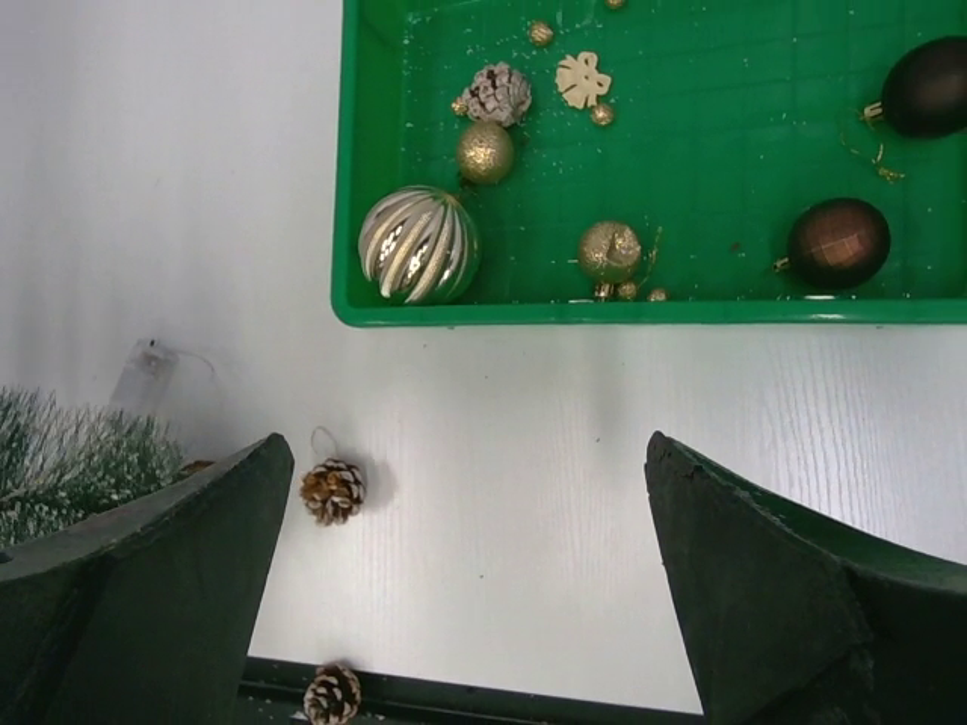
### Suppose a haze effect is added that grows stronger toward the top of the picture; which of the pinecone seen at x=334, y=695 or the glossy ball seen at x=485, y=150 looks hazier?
The glossy ball

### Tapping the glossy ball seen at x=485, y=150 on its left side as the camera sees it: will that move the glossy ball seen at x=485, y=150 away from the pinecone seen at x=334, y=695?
Yes

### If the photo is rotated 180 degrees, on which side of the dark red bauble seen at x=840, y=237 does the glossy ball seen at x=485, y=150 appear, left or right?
Right

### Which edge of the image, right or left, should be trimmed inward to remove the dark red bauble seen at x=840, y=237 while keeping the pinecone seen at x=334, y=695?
Right

